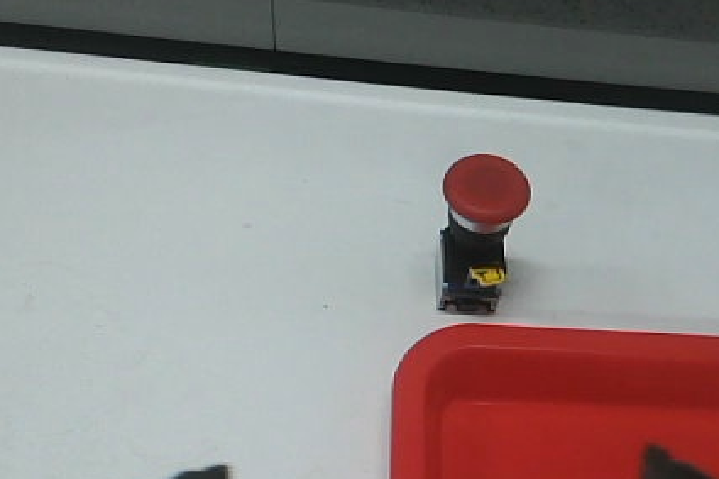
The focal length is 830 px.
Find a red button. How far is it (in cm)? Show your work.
Location: (486, 190)
Opposite edges: (444, 189), (530, 189)
Span in pixels = 530 - 444 = 86 px
Real span: about 3.8 cm
Distance = focal length * real span / span in pixels = 830 * 3.8 / 86 = 36.7 cm
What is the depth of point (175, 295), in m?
0.406
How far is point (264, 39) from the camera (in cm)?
48.6
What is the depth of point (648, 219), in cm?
46.7
